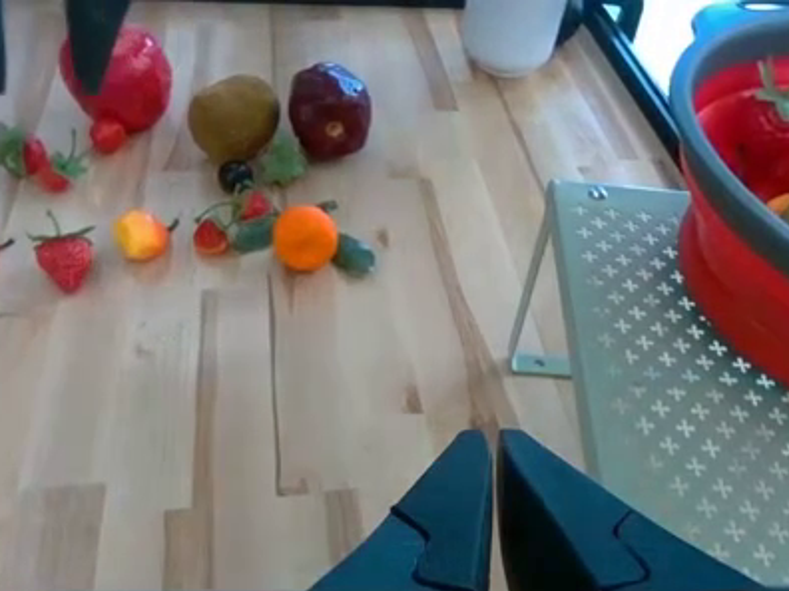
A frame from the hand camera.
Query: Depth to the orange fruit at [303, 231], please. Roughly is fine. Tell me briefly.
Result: About 43 centimetres.
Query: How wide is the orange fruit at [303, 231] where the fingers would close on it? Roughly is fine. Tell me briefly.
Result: Somewhere near 4 centimetres.
